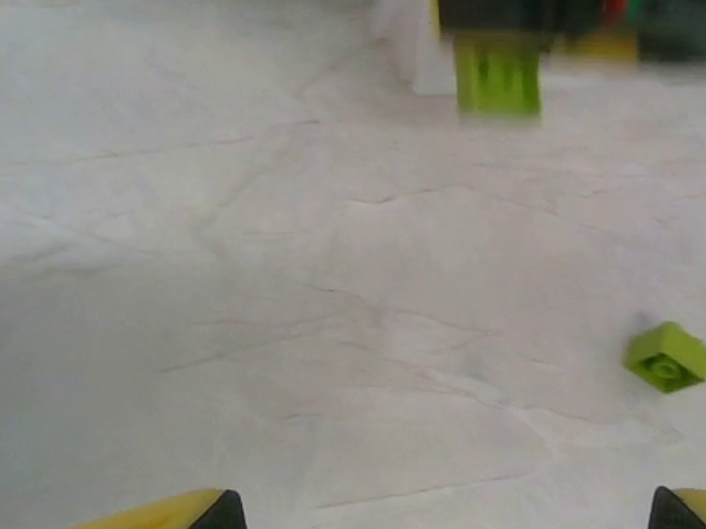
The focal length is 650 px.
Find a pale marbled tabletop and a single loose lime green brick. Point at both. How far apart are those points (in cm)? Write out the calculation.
Pale marbled tabletop: pixel (256, 297), depth: about 28.1 cm
Single loose lime green brick: pixel (669, 356), depth: about 32.7 cm
Difference across the image: about 19.9 cm
Depth difference = 32.7 - 28.1 = 4.6 cm
Distance = sqrt(difference across the image^2 + depth difference^2) = sqrt(19.9^2 + 4.6^2) = 20.4 cm
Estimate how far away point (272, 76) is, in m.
0.327
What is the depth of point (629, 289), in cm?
37.5
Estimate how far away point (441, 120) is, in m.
0.363
